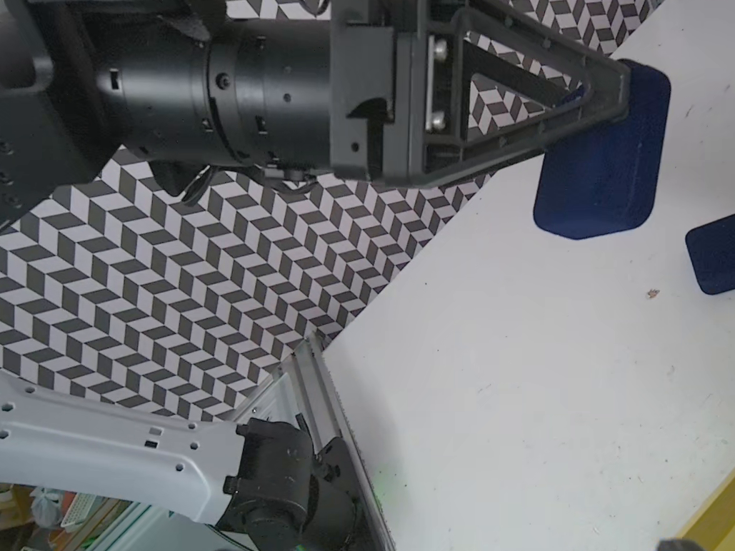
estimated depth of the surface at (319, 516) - 42.6 centimeters.
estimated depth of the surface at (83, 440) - 35.4 centimeters.
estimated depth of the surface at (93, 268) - 58.8 centimeters.
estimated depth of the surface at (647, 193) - 16.9 centimeters.
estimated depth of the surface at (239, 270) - 64.3 centimeters.
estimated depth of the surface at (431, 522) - 41.7 centimeters.
